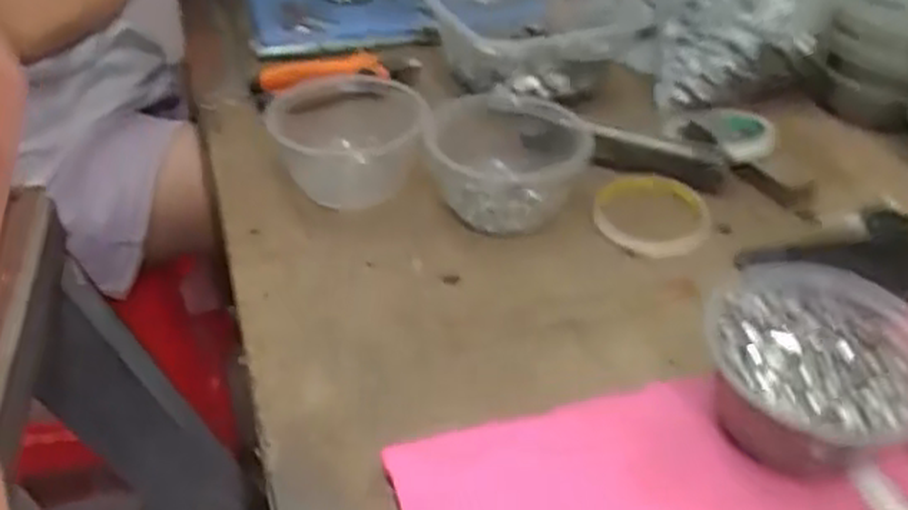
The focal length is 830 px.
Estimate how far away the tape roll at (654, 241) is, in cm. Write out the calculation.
Opposite edges: (592, 215), (710, 215)
Actual span ~ 8.8 cm
Span in pixels = 710 - 592 = 118 px
Depth = focal length * actual span / span in pixels = 830 * 8.8 / 118 = 61.9 cm
